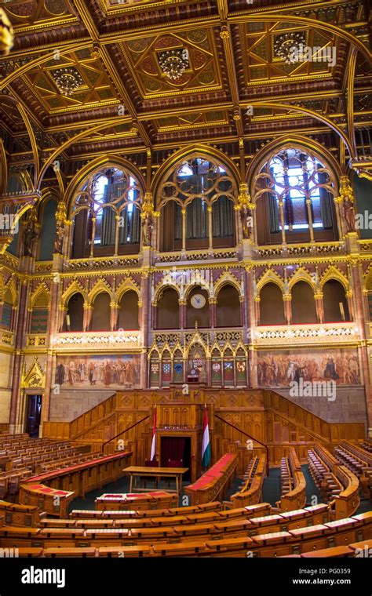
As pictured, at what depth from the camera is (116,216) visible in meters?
23.3

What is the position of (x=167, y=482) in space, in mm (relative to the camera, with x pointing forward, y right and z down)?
(12133, -516, 5166)

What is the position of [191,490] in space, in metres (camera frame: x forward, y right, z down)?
(7.98, 0.11, 3.54)

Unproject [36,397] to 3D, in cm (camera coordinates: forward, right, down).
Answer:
(2350, -809, 542)

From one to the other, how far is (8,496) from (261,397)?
9999 mm

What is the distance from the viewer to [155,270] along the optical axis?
21969 mm

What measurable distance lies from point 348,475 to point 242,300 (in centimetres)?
1310

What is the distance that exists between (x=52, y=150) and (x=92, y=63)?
5313 millimetres

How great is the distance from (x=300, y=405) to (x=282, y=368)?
1.76 m

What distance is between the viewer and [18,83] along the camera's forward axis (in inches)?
733

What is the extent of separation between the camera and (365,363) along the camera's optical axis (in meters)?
18.7

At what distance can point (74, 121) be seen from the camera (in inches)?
827

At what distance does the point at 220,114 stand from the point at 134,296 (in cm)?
1006

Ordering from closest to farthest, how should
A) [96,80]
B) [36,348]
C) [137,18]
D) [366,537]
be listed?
1. [366,537]
2. [137,18]
3. [96,80]
4. [36,348]

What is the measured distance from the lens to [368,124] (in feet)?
63.8

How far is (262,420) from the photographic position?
16172mm

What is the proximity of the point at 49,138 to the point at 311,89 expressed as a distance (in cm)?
1274

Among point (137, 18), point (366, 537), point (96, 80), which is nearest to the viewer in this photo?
point (366, 537)

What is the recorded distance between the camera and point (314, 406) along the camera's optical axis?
61.3ft

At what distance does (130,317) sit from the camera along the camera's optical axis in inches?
891

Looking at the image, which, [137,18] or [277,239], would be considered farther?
[277,239]

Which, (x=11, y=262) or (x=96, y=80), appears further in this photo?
(x=11, y=262)

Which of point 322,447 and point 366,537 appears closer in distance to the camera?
point 366,537
